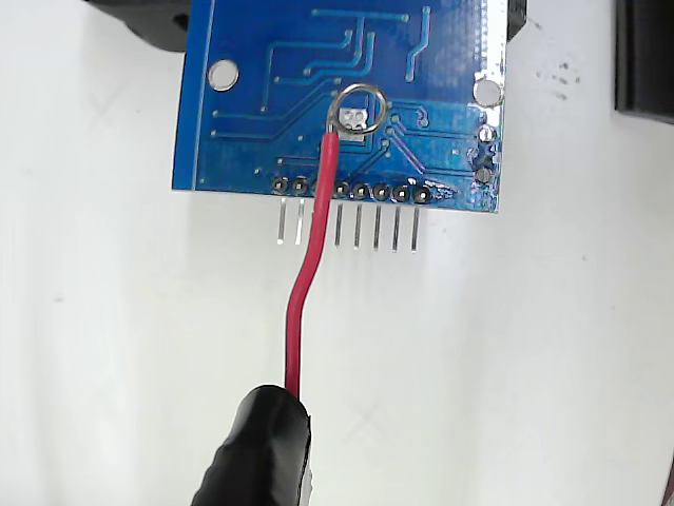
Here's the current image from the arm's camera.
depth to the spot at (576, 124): 26.9cm
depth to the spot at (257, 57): 19.1cm
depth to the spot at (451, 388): 27.6cm
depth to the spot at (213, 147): 19.4cm
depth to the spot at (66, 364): 28.4cm
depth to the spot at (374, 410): 27.8cm
